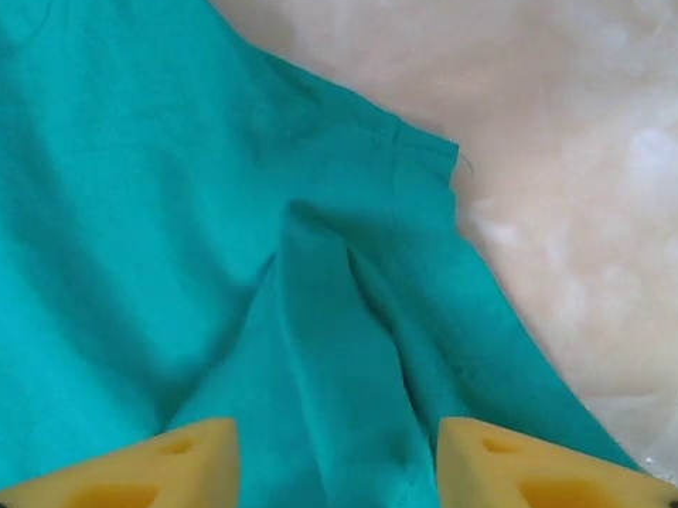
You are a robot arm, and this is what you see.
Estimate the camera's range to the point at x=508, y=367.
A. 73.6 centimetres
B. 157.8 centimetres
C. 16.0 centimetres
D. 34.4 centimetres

C

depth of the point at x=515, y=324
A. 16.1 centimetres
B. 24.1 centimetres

A

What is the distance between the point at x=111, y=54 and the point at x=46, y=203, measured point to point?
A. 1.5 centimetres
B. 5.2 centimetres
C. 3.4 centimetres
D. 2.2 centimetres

B

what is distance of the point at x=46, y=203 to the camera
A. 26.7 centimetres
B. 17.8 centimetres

B

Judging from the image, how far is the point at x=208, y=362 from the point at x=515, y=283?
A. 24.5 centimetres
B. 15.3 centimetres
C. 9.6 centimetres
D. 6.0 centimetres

C

